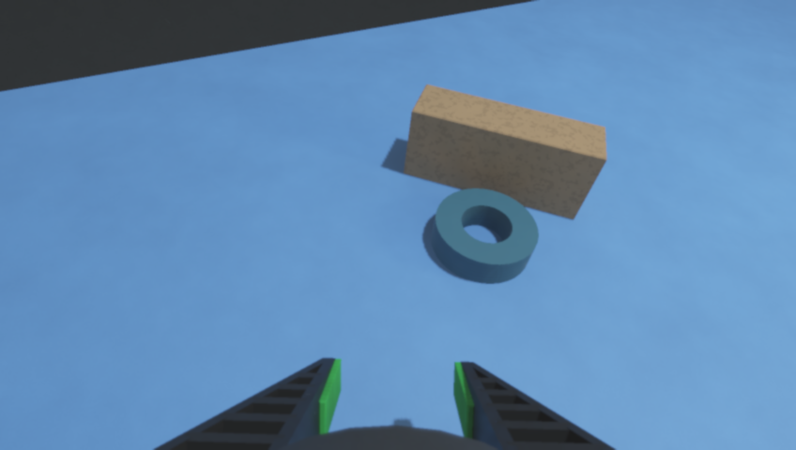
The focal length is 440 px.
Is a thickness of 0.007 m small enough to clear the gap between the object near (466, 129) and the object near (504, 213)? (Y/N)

Y

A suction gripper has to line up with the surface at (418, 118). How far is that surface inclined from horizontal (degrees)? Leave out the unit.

89

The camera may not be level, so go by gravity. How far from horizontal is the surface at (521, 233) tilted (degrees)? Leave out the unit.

0

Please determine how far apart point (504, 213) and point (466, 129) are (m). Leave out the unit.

0.059

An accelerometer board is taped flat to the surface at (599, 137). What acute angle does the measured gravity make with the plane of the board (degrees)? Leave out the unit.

90

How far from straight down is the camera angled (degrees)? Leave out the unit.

43

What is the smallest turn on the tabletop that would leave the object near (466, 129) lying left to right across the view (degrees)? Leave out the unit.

17

